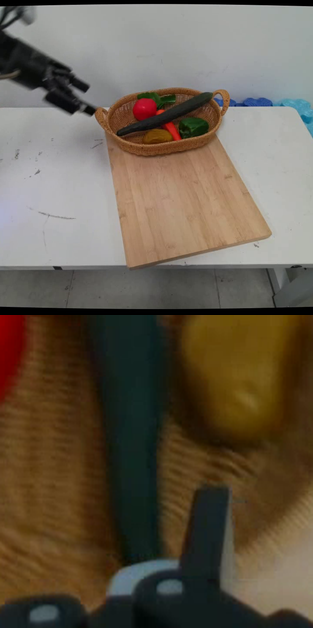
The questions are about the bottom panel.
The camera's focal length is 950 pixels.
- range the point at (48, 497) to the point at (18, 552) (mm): 29
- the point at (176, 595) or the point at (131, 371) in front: point at (176, 595)
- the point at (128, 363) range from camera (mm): 420
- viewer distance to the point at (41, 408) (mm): 480
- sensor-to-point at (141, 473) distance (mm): 404
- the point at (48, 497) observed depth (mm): 460
